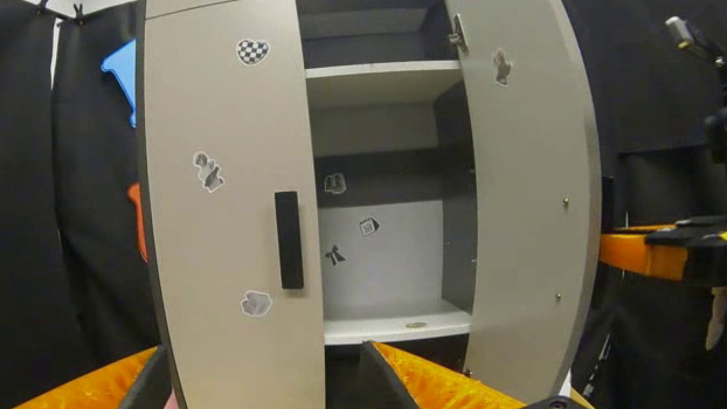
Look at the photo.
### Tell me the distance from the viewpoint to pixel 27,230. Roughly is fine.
72 centimeters.

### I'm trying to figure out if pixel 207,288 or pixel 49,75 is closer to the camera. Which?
Pixel 207,288.

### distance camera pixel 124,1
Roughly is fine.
87 centimeters.

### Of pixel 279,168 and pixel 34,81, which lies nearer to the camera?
Pixel 279,168.

